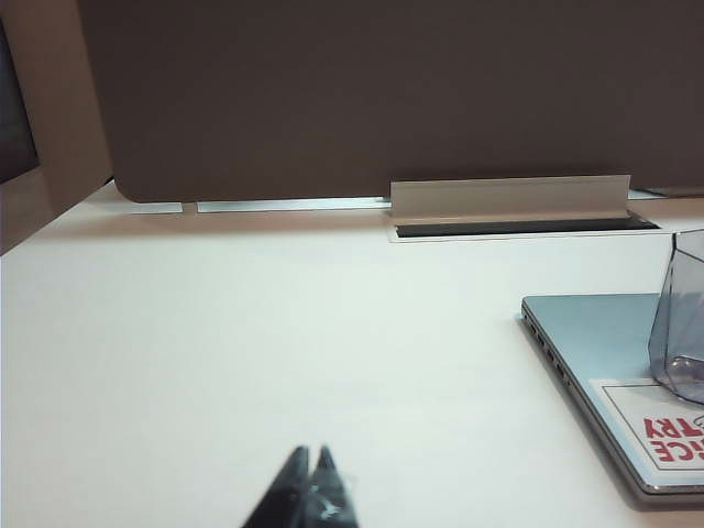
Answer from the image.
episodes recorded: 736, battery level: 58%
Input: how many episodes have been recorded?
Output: 736 episodes have been recorded.
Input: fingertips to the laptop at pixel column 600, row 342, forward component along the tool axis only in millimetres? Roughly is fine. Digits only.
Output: 267
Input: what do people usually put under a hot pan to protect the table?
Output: a trivet or heat mat
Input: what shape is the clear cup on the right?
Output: angular, with flat faceted sides
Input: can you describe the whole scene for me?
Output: it's a mostly empty white desk with a dark brown panel along the back and a beige metal piece below it. on the right there's a closed laptop with a sticker on its lid and a clear cup sitting on top. the dark pointed tips of the gripper poke in at the bottom.
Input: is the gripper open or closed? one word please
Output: closed
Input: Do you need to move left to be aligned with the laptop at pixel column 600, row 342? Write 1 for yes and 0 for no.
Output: 0
